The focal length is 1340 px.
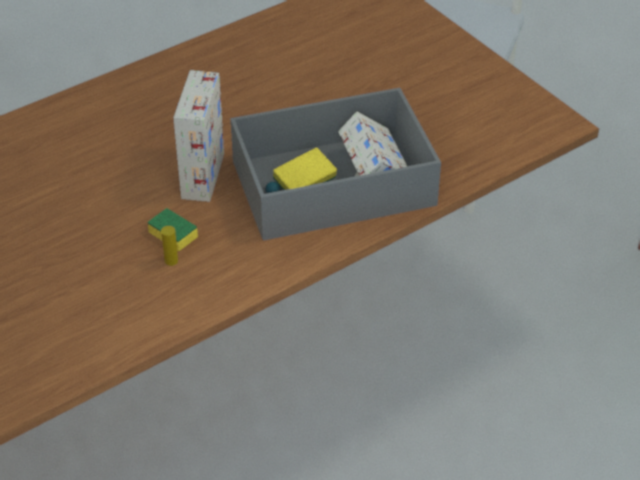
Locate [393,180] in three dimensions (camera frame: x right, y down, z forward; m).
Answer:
(0.150, -0.122, 2.726)

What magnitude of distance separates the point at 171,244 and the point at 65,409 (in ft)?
1.310

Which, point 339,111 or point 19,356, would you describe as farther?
point 339,111

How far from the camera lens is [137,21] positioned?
4.661 meters

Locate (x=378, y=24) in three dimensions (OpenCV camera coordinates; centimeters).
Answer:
(14.4, -53.0, 328.6)

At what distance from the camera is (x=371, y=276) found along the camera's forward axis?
3.769 meters

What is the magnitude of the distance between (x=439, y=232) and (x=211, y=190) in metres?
1.221

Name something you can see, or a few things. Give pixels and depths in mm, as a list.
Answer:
- sponge [178, 223]: 2729 mm

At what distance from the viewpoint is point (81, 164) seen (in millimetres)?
2907

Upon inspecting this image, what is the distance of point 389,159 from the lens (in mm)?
2782

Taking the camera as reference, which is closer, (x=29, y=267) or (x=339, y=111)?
(x=29, y=267)

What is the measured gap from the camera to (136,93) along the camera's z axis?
3.088 meters

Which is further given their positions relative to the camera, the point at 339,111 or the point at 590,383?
the point at 590,383

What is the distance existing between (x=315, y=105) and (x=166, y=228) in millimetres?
456

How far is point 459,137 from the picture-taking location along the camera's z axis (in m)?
2.975

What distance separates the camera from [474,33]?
3825 millimetres

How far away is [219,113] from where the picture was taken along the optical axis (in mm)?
2831

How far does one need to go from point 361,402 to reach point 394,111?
864 millimetres
